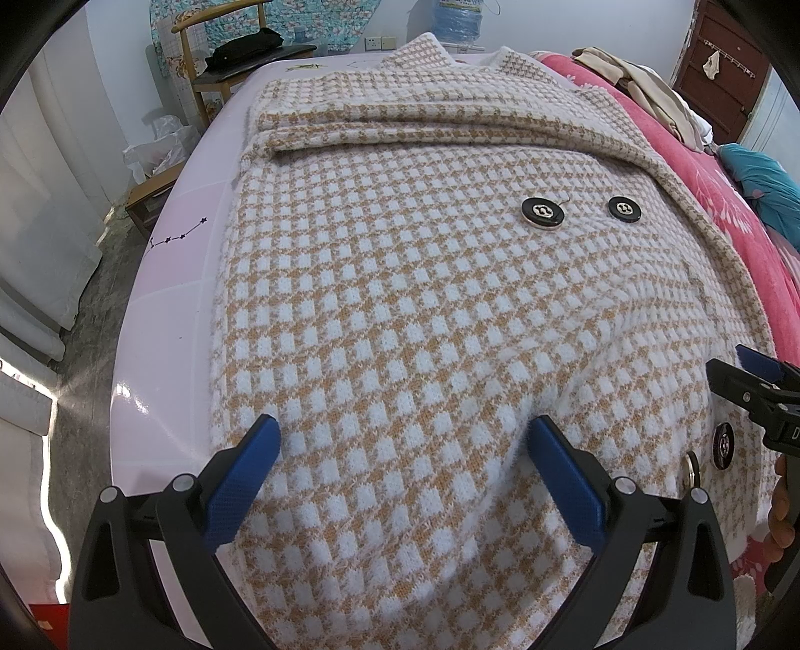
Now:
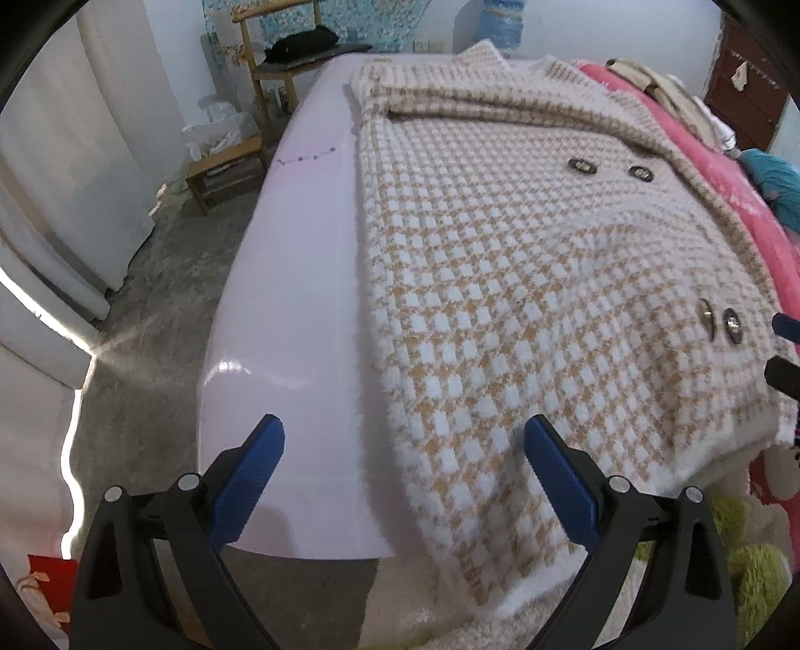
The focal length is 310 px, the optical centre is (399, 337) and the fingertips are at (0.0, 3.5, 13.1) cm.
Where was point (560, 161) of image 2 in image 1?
[510, 203]
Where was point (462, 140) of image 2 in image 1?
[367, 185]
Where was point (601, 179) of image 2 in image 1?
[568, 234]
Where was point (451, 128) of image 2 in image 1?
[356, 165]
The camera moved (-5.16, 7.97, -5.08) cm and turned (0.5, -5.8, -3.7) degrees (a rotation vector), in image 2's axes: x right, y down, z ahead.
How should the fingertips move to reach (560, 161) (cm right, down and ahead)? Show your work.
Same point in image 1: (510, 203)
Lens distortion: too large to triangulate
Depth by eye ≈ 20.6 cm
Right of the camera ≈ 13.7 cm
Down from the camera ≈ -15.0 cm
Offset = (right, down, depth) − fingertips = (13.7, -15.0, 20.6) − (0.0, 3.5, 13.1) = (13.7, -18.5, 7.5) cm
Between the fingers? no
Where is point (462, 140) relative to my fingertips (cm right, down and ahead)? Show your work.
Same point in image 1: (367, 185)
Lens distortion: too large to triangulate
Depth by eye ≈ 22.5 cm
Right of the camera ≈ 5.5 cm
Down from the camera ≈ -17.1 cm
Offset = (right, down, depth) − fingertips = (5.5, -17.1, 22.5) − (0.0, 3.5, 13.1) = (5.5, -20.6, 9.4) cm
Between the fingers? no
